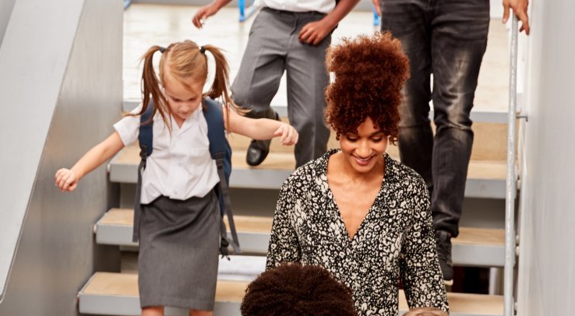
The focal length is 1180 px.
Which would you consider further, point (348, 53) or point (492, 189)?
point (492, 189)

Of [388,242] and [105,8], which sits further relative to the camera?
[105,8]

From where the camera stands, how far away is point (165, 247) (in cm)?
421

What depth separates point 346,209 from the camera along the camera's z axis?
11.3 feet

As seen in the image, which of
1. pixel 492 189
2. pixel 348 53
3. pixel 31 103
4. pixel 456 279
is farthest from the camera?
pixel 456 279

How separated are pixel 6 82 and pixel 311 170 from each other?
1.28 meters

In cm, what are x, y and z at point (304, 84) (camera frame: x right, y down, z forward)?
(7, -30, 481)

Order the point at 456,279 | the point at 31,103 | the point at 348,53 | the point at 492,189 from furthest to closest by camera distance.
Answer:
the point at 456,279, the point at 492,189, the point at 31,103, the point at 348,53

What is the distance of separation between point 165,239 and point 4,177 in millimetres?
671

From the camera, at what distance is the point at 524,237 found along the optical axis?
4346 mm

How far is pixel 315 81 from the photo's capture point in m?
4.82

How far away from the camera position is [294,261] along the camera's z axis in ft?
11.4

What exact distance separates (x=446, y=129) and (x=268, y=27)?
906mm

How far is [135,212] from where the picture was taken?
4.23 metres

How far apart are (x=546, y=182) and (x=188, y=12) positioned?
9.23 meters

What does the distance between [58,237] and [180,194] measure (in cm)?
52

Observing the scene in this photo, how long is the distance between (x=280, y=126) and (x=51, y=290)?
106cm

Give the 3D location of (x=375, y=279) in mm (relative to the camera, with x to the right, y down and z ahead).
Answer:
(256, 355, 3445)

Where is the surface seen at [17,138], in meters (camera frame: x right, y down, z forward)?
(-0.92, -0.07, 3.94)

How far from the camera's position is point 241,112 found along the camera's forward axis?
451cm

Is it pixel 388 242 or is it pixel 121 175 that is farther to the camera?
pixel 121 175

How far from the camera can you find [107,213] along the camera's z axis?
5108 millimetres

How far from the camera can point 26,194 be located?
3.82 metres
